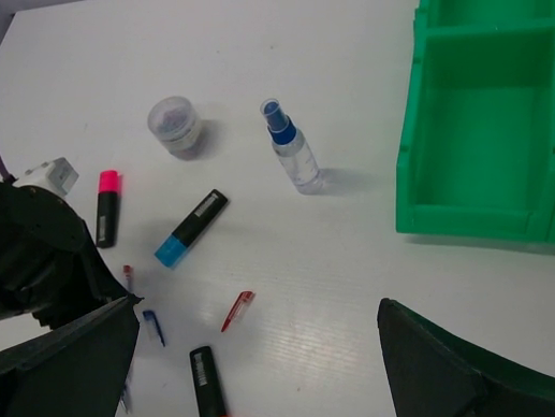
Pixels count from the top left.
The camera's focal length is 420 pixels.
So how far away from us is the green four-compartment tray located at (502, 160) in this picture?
39.7 cm
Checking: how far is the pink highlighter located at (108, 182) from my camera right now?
54.6 cm
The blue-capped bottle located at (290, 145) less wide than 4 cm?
yes
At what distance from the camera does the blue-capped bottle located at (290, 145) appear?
38.1 cm
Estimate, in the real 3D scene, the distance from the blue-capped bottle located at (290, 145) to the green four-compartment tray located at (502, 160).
20.4 cm
